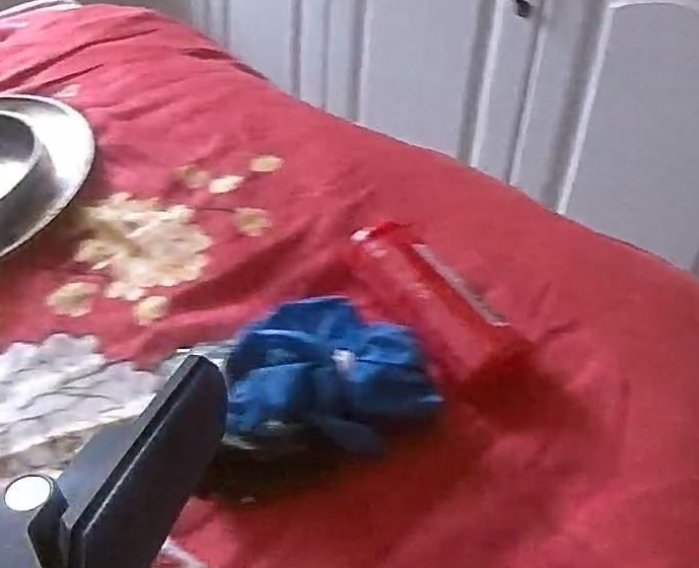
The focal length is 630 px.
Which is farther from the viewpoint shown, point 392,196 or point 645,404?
point 392,196

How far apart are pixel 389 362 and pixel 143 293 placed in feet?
0.404

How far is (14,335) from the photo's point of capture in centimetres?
25.5

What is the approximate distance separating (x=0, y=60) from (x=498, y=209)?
1.374ft

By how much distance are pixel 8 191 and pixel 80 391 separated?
0.414ft

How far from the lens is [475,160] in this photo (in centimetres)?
94.8

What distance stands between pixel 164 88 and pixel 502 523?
0.351 meters

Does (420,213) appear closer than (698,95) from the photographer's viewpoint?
Yes

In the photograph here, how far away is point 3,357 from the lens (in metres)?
0.244

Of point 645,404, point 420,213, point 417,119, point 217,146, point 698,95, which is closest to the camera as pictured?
point 645,404

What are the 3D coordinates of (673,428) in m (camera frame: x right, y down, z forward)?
(0.128, 0.063, 0.226)

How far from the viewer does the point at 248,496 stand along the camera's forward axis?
208 millimetres

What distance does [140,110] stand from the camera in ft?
1.273

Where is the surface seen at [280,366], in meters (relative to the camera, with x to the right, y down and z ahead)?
(-0.024, 0.029, 0.215)

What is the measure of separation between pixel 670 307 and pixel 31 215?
0.332 m

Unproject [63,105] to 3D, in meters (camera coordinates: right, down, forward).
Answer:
(-0.199, -0.111, 0.381)

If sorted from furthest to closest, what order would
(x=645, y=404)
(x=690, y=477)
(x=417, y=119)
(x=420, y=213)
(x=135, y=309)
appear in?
(x=417, y=119) > (x=420, y=213) > (x=135, y=309) > (x=645, y=404) > (x=690, y=477)

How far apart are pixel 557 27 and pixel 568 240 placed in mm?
535

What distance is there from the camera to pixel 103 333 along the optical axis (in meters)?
0.263

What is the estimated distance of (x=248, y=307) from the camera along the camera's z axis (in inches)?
10.97

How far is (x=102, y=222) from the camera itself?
0.311 metres

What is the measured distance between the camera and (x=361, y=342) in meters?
0.240

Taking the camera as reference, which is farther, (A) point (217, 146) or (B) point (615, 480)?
(A) point (217, 146)
